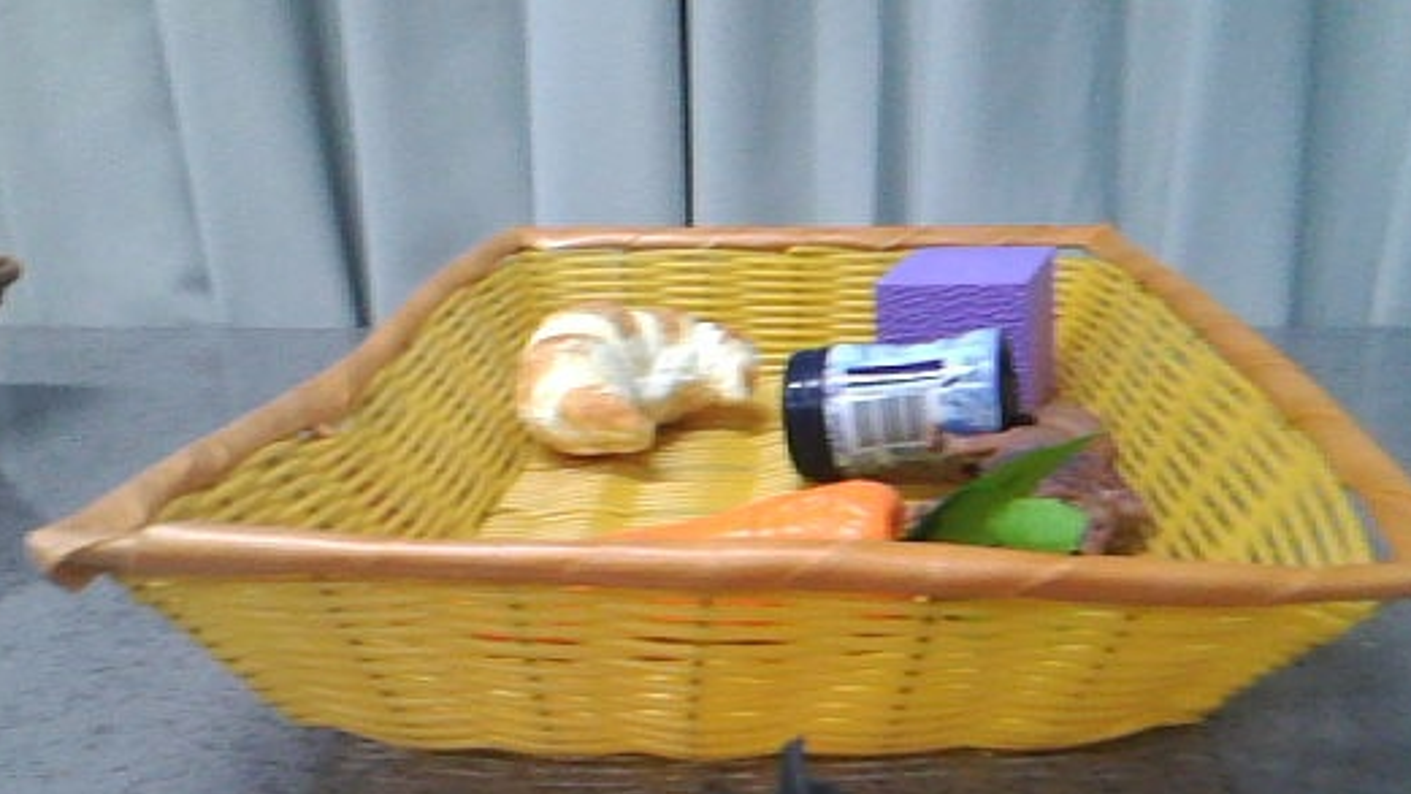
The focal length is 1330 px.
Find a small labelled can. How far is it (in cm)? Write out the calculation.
Location: (865, 405)
Endpoints: (787, 420), (1015, 395)
Apparent span = sqrt((1015 - 787)^2 + (420 - 395)^2) = 229 px
Physical span ≈ 8.0 cm
Distance from the camera = focal length * physical span / apparent span = 1330 * 8.0 / 229 = 46.5 cm
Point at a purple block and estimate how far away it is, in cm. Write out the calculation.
Location: (943, 291)
Endpoints: (878, 324), (1051, 328)
Apparent span = sqrt((1051 - 878)^2 + (328 - 324)^2) = 173 px
Physical span ≈ 6.9 cm
Distance from the camera = focal length * physical span / apparent span = 1330 * 6.9 / 173 = 53.0 cm
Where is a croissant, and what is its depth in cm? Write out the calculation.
Location: (610, 372)
Endpoints: (518, 379), (754, 379)
Apparent span = 754 - 518 = 236 px
Physical span ≈ 9.4 cm
Distance from the camera = focal length * physical span / apparent span = 1330 * 9.4 / 236 = 53.0 cm
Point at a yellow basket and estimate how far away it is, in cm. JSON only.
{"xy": [369, 546], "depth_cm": 26.0}
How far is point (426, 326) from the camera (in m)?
0.507
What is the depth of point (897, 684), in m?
0.282
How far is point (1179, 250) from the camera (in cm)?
73.3
